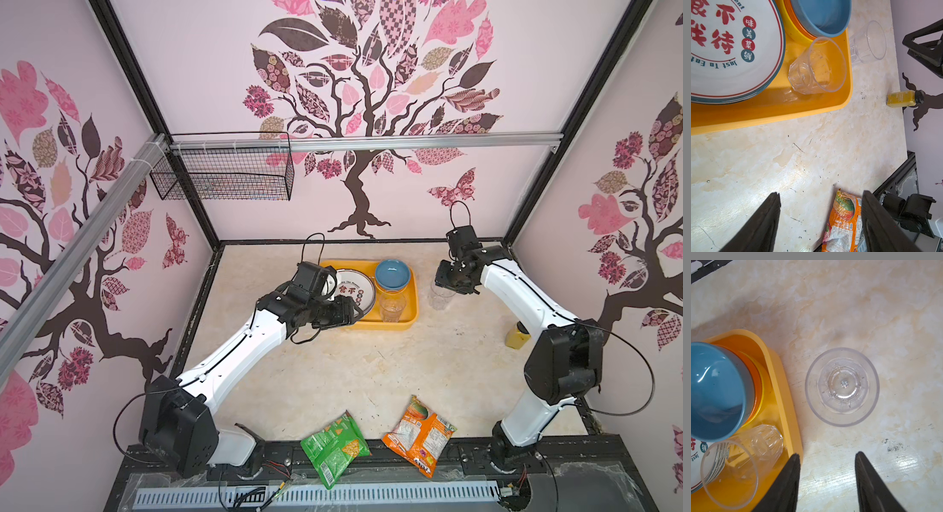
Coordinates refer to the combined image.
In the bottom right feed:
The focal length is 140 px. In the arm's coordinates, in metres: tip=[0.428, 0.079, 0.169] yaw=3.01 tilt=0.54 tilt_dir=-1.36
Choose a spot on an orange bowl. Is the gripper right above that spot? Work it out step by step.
Orange bowl: pixel (755, 373)
Spot straight below the gripper: (843, 413)
Error right in the picture ~ -0.113 m
Error up in the picture ~ 0.062 m
Picture right, in the arm's axes = (cos(yaw), sin(yaw)) = (cos(3.01), sin(3.01)) = (-0.991, 0.131)
Picture up, in the arm's axes = (-sin(yaw), cos(yaw)) = (-0.131, -0.991)
Move = error right * picture right + error up * picture up = -0.113 * (-0.991, 0.131) + 0.062 * (-0.131, -0.991) = (0.104, -0.076) m
New position = tip + move = (0.428, 0.079) + (0.104, -0.076) = (0.532, 0.003) m
Distance to move = sqrt(0.104**2 + (-0.076)**2) = 0.129 m
Lined up (within 0.02 m)? 0.129 >= 0.02, so no
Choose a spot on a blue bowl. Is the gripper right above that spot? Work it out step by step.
Blue bowl: pixel (705, 390)
Spot straight below the gripper: (843, 413)
Error right in the picture ~ -0.196 m
Error up in the picture ~ 0.040 m
Picture right, in the arm's axes = (cos(yaw), sin(yaw)) = (cos(3.01), sin(3.01)) = (-0.991, 0.131)
Picture up, in the arm's axes = (-sin(yaw), cos(yaw)) = (-0.131, -0.991)
Move = error right * picture right + error up * picture up = -0.196 * (-0.991, 0.131) + 0.040 * (-0.131, -0.991) = (0.189, -0.065) m
New position = tip + move = (0.428, 0.079) + (0.189, -0.065) = (0.617, 0.014) m
Distance to move = sqrt(0.189**2 + (-0.065)**2) = 0.200 m
Lined up (within 0.02 m)? 0.200 >= 0.02, so no
